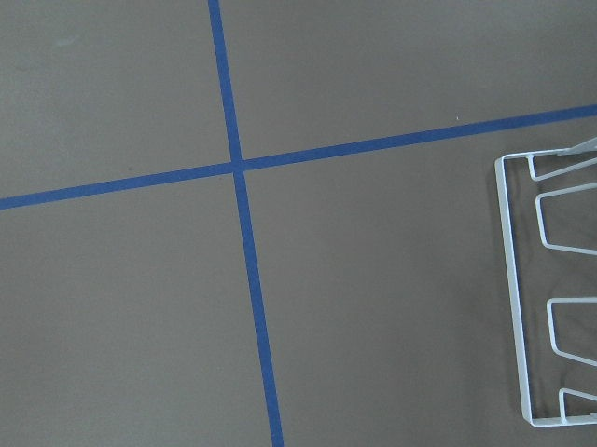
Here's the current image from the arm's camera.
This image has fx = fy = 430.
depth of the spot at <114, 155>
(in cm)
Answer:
40.0 cm.
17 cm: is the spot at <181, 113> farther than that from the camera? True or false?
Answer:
True.
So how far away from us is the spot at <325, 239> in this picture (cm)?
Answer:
38.7 cm.
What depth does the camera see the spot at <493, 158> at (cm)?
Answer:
38.6 cm.
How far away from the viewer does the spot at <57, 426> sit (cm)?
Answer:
38.9 cm.
